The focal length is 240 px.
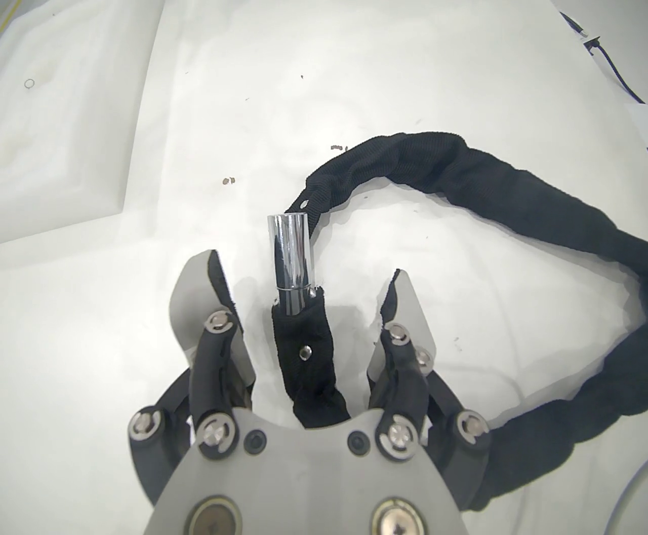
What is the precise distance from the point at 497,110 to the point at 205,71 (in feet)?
0.781

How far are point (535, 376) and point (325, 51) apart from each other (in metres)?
0.267

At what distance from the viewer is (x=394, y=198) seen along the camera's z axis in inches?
5.91

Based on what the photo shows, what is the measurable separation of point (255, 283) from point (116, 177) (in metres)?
0.146

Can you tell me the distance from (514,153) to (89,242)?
307 mm

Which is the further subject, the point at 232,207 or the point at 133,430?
the point at 232,207

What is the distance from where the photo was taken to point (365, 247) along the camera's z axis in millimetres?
145

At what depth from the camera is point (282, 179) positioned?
0.166 meters

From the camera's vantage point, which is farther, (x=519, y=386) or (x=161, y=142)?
(x=161, y=142)

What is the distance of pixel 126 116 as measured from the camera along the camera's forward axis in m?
0.196

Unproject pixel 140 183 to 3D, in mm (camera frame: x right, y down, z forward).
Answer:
(-134, -70, 186)

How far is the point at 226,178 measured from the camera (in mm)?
173

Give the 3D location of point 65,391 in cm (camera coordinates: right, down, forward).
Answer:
(-16.6, 8.1, 15.1)

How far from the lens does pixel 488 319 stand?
125 millimetres

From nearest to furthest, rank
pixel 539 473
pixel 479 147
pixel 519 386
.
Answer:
pixel 539 473
pixel 519 386
pixel 479 147

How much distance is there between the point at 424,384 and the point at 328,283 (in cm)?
7.7

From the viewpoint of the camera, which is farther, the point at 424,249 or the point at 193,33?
the point at 193,33

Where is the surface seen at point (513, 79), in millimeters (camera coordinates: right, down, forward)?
(147, -138, 159)

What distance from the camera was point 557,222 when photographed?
11.6 cm

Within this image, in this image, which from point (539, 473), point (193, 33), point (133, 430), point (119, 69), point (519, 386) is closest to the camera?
point (133, 430)

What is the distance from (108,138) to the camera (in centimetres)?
17.6

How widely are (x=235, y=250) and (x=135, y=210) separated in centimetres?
9.3

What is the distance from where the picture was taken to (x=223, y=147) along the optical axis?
18.1cm
